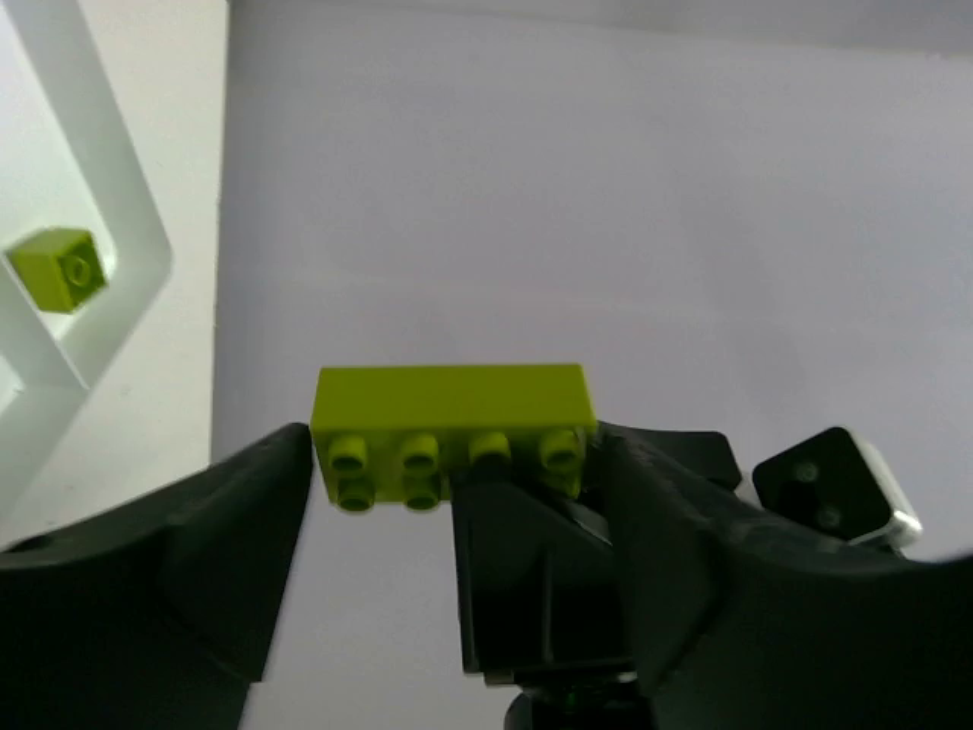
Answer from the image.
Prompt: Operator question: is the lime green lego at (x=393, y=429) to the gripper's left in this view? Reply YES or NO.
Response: YES

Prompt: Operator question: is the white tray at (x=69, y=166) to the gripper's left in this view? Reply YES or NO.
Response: YES

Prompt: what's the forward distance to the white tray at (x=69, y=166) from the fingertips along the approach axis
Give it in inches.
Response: 7.7 inches

